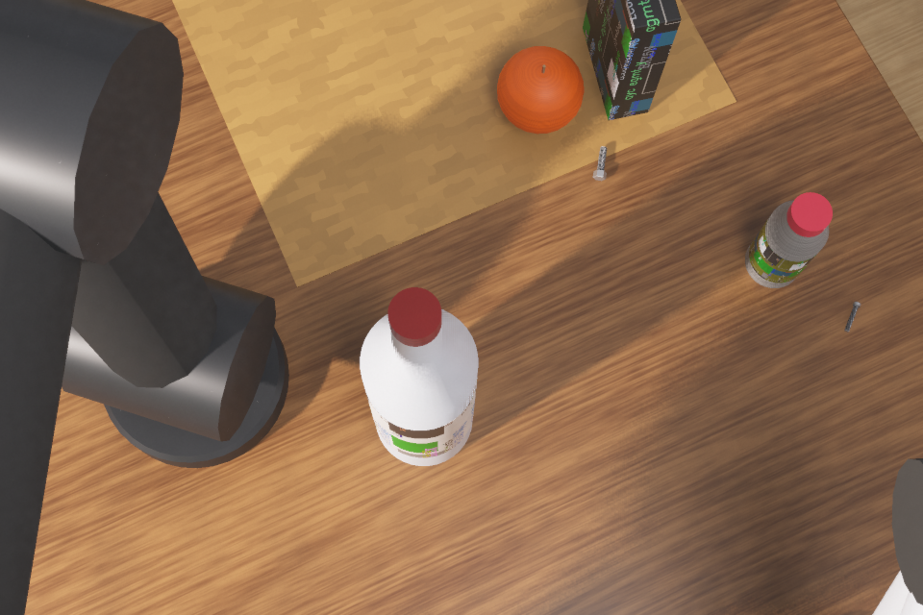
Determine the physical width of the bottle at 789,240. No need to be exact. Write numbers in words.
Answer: Four centimetres.
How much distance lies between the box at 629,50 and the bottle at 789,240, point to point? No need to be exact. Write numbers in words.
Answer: Eighteen centimetres.
